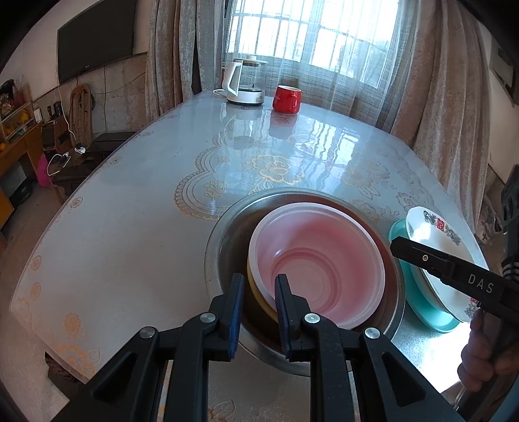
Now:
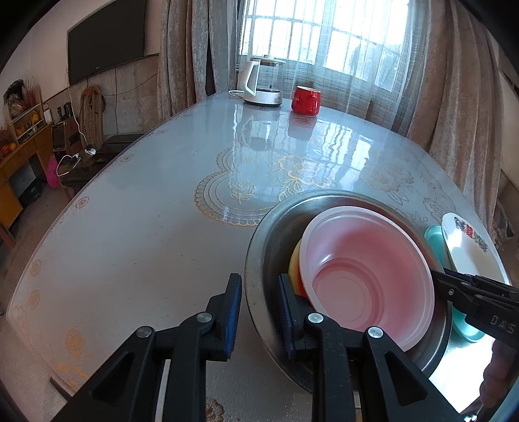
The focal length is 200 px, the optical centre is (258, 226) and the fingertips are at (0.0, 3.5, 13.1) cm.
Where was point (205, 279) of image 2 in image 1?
[181, 270]
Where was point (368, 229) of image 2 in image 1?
[323, 222]
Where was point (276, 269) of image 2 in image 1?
[234, 258]
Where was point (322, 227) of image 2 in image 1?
[276, 221]
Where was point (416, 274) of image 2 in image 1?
[369, 261]
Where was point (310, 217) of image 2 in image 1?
[266, 212]
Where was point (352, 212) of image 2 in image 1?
[307, 208]
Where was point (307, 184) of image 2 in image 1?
[276, 182]
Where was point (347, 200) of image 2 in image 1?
[304, 196]
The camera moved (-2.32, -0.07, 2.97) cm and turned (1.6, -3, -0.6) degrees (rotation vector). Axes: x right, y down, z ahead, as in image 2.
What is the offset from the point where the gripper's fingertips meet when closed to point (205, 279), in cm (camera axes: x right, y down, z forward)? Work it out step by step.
In image 1: (181, 270)
Lens distortion: too large to triangulate
Estimated depth ≈ 15.8 cm
Right of the camera ≈ -4.4 cm
Down from the camera ≈ 4.4 cm
From the fingertips = (right, down, depth) − fingertips = (-4.4, 4.4, 15.8) − (0.0, 3.5, 13.1) = (-4.4, 0.9, 2.7) cm
If I closed now, would that point be between the fingertips? no
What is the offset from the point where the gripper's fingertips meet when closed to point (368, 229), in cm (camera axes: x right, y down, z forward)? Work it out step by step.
In image 1: (323, 222)
Lens distortion: too large to triangulate
Estimated depth ≈ 15.2 cm
Right of the camera ≈ 9.4 cm
Down from the camera ≈ 0.3 cm
From the fingertips = (right, down, depth) − fingertips = (9.4, 0.3, 15.2) − (0.0, 3.5, 13.1) = (9.4, -3.2, 2.1) cm
If I closed now, would that point be between the fingertips? no
